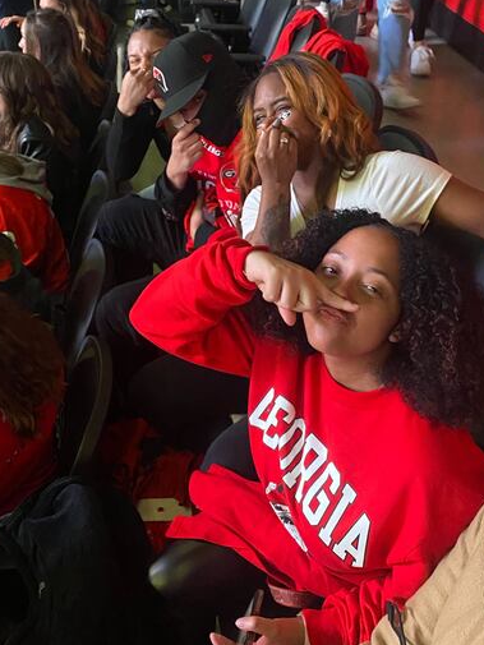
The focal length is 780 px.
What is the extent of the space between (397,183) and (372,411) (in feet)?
1.89

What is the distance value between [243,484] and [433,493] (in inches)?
16.3

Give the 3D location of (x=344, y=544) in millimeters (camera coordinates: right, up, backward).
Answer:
(158, -342, -1234)

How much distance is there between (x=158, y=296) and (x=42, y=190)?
3.08 feet

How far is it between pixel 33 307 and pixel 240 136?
0.67 metres

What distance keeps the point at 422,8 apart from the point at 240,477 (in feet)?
12.0

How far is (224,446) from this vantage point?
5.09 ft

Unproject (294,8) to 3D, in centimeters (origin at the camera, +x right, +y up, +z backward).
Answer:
(22, 134, -322)

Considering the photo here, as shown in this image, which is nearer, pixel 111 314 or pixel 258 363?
pixel 258 363

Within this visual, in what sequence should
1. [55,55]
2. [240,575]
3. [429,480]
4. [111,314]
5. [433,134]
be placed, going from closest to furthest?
1. [429,480]
2. [240,575]
3. [111,314]
4. [55,55]
5. [433,134]

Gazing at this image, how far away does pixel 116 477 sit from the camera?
6.08 ft

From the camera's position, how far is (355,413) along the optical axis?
124cm

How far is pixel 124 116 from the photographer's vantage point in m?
2.44

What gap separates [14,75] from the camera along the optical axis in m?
2.49

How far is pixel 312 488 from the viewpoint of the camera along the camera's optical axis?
1279mm

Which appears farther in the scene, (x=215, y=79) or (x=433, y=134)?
(x=433, y=134)

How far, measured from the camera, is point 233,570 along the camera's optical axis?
1377 millimetres

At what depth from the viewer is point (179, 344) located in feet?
4.81

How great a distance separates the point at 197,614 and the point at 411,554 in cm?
42

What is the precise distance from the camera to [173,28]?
2776 millimetres

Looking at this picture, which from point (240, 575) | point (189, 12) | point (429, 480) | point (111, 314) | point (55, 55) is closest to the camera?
point (429, 480)

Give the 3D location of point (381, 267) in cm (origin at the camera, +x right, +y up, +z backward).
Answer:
(22, 9, -120)

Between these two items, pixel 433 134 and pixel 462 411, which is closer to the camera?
pixel 462 411
